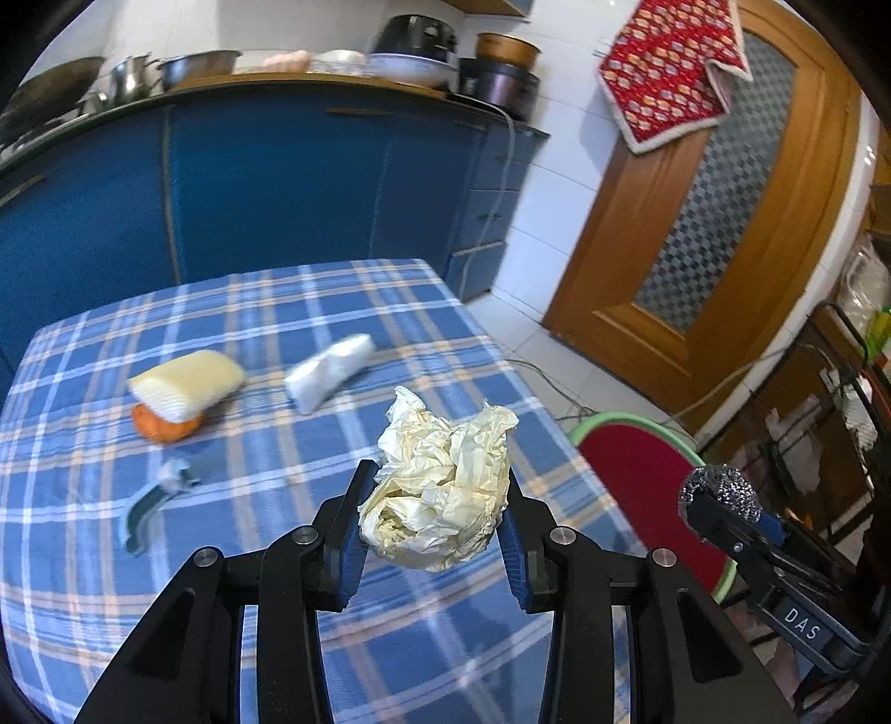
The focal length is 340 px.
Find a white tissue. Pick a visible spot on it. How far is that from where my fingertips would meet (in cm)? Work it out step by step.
Where the fingertips would meet: at (436, 470), depth: about 13.1 cm
White tissue: at (437, 501), depth: about 8.9 cm
Forward = object depth - fingertip depth = 8.9 - 13.1 = -4.2 cm
Right of the fingertips: about 0.0 cm
Down from the fingertips: about -0.2 cm
Straight-line distance = sqrt(forward^2 + right^2 + down^2) = sqrt((-4.2)^2 + 0.0^2 + (-0.2)^2) = 4.2 cm
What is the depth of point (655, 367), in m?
1.173
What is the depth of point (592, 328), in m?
1.273
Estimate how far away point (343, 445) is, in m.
0.225
